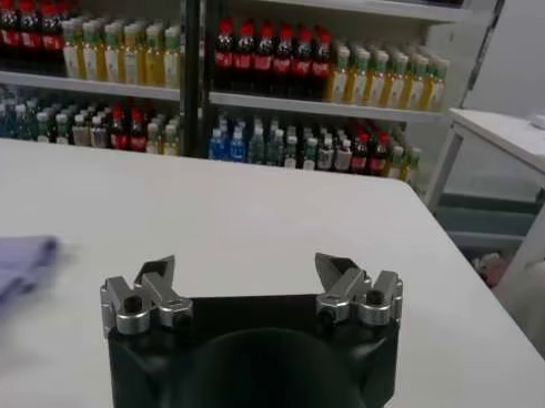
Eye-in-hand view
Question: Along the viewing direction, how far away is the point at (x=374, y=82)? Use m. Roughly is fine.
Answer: Somewhere near 1.4 metres.

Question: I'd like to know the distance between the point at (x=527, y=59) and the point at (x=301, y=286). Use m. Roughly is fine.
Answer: I'd say 2.1 metres.

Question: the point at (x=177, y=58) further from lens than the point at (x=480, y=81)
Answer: Nope

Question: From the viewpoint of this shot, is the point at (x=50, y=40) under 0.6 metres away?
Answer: Nope

